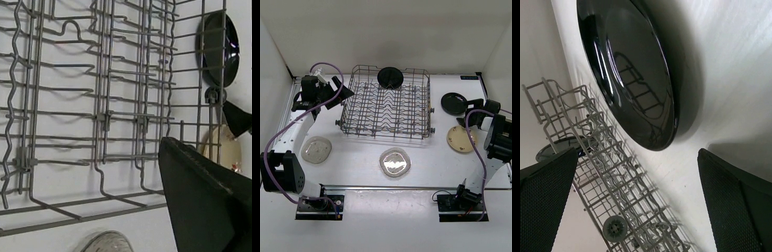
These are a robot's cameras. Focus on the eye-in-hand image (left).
### Need depth of the point at (188, 34) from the camera. Measure in cm.
56.8

### Report the depth value at the rack near (65, 68). Measure in cm.
41.5

### In this image, which is closer: the point at (126, 53) or the point at (28, 126)?
point at (28, 126)

### So how far is the point at (148, 148) from the rack near (65, 68)? Measure in cm.
20.0

### Guess how far the point at (148, 148) is from the lens. Measure in cm.
54.3

### Judging by depth only, is the point at (123, 192) nearer to the viewer than the point at (4, 49)? Return a boolean.
false

